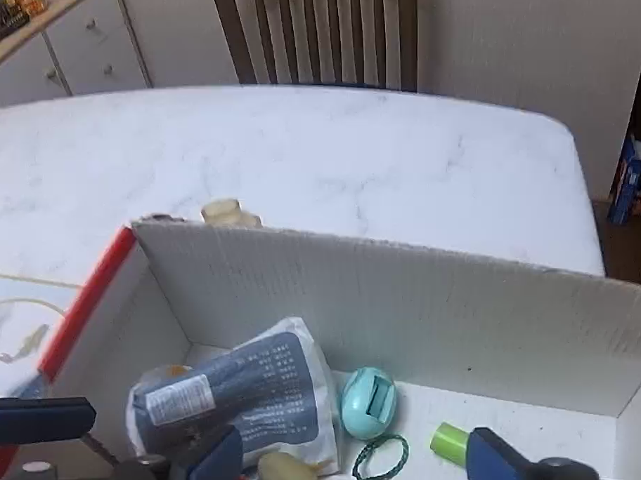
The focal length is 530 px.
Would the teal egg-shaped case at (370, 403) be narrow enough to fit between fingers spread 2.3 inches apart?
yep
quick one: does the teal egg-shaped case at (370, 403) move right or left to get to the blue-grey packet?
left
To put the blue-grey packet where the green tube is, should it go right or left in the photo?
right
